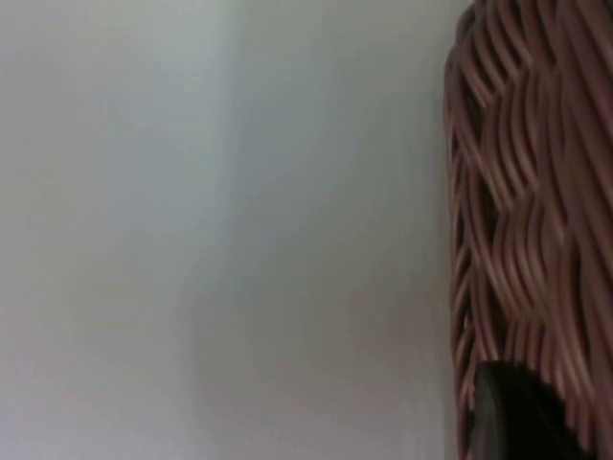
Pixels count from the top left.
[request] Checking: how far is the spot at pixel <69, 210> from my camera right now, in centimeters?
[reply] Approximately 14.7 centimeters
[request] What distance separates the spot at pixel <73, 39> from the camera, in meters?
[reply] Approximately 0.152 meters
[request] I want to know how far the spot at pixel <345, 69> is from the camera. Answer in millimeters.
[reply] Approximately 176 millimeters
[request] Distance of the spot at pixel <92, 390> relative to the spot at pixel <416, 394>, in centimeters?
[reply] Approximately 8.8 centimeters
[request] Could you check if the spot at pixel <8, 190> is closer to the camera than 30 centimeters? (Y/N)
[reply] Y
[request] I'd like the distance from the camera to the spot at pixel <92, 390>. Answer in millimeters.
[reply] Approximately 144 millimeters
